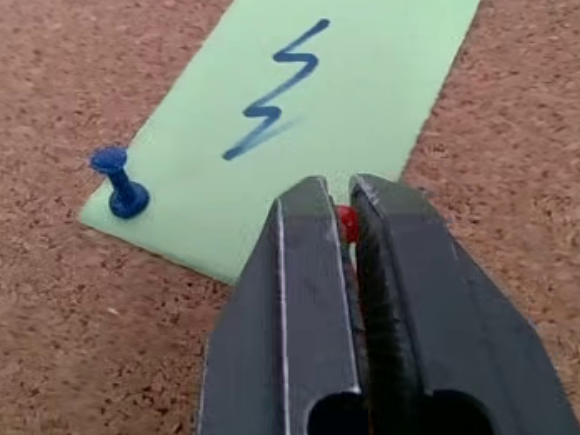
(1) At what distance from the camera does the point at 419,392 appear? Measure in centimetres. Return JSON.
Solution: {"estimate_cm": 6}
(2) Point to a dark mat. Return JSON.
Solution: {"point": null}
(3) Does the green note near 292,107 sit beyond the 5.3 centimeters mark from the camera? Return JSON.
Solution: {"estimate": true}
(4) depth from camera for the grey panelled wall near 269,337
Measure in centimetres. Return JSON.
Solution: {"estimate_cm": null}
